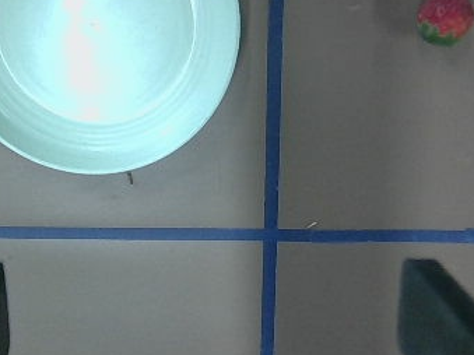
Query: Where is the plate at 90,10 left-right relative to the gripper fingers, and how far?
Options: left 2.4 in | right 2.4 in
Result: left 2.4 in
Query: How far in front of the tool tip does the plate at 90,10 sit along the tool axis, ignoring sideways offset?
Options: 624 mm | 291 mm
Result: 291 mm
